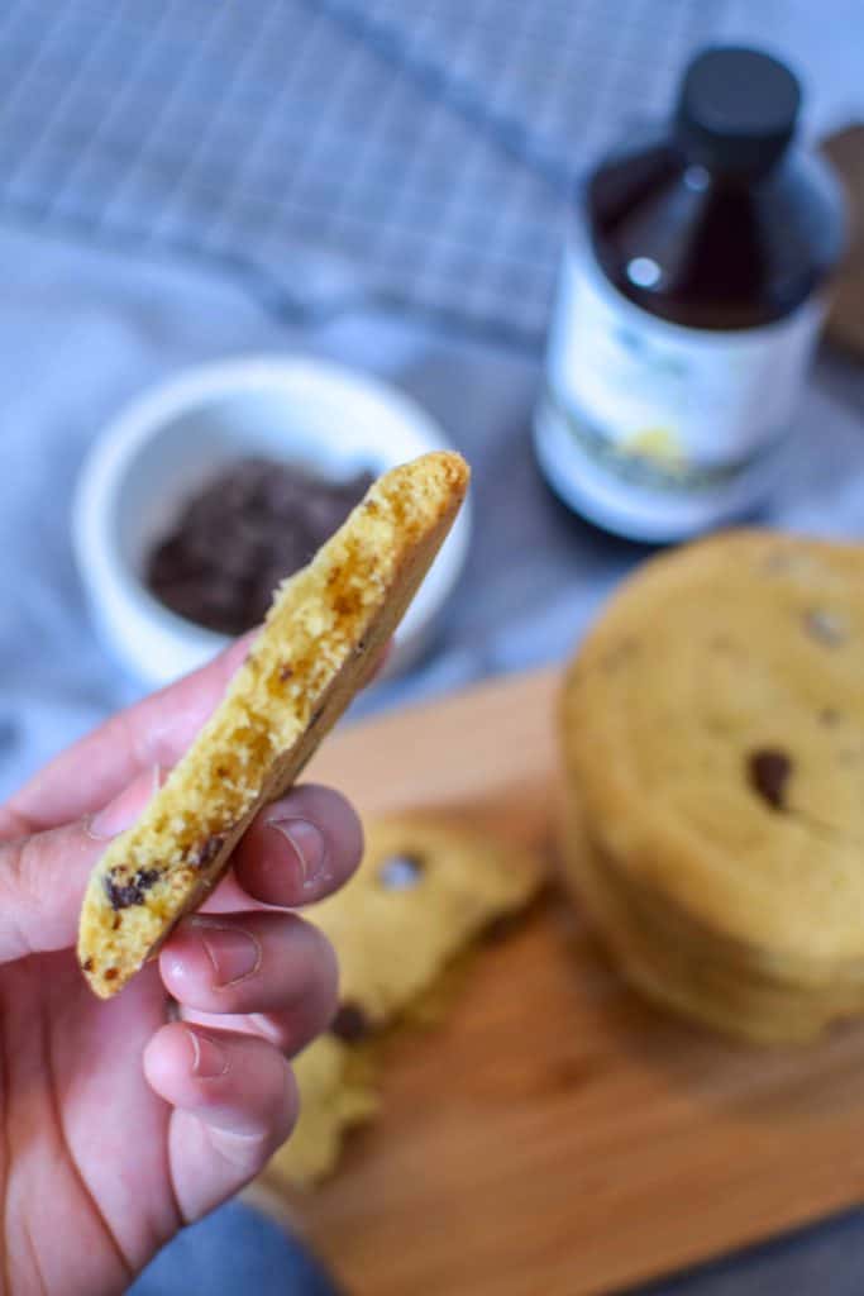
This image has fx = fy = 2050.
As the crow flies, the white ceramic bowl seen at 209,442 to the bottle label seen at 668,384 is 11.8 cm.
The cookie half seen at 268,715 has a depth from the camera of 30.2 cm.
The actual distance between the dark glass bottle seen at 688,308 and the cookie half seen at 268,715 is close to 19.6 cm.
Straight-line distance, the black bottle cap seen at 736,110 to point 428,333: 14.8 cm.
Measured from the camera, the bottle label seen at 668,384 is 46.7 cm away.
The camera is separated from the dark glass bottle seen at 688,308 by 45.8 cm.
A straight line from point 0,720 to point 189,446 would be 8.1 cm long.
In this image, the depth of the black bottle cap seen at 736,110 is roughly 43.7 cm.
